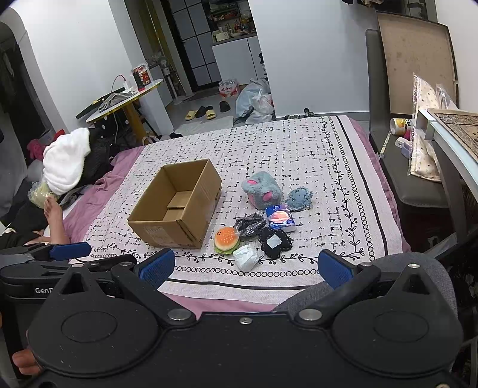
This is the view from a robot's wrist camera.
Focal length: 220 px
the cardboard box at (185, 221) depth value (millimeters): 413
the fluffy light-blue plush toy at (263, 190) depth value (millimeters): 490
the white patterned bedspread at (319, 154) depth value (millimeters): 629
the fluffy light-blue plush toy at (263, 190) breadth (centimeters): 7
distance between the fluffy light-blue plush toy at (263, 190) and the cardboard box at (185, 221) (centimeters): 18
